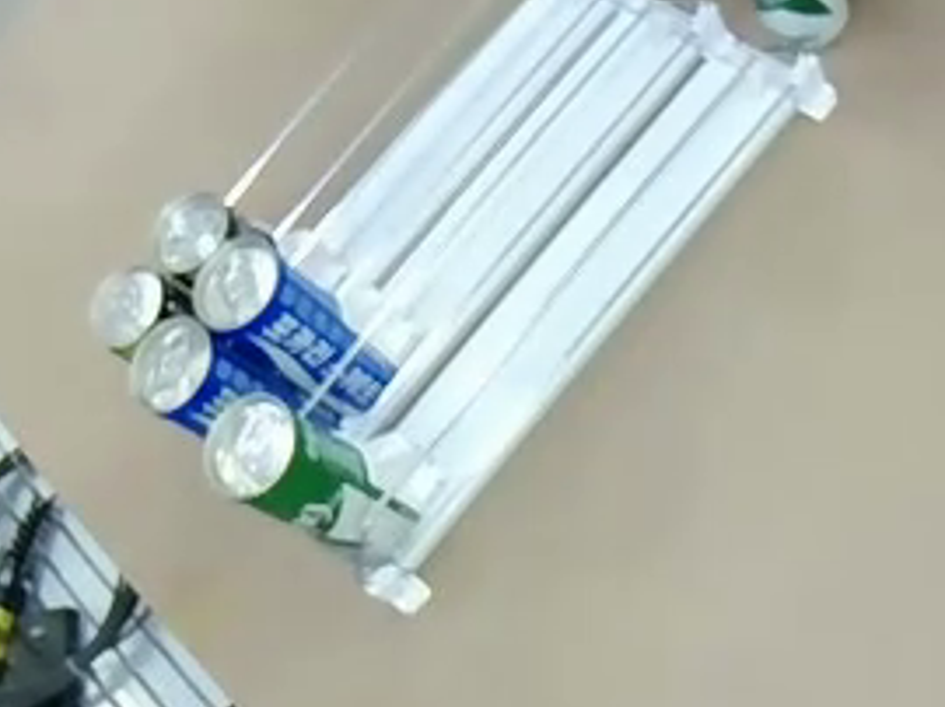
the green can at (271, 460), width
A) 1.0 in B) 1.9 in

B

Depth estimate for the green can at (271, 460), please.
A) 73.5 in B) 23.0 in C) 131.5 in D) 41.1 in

B

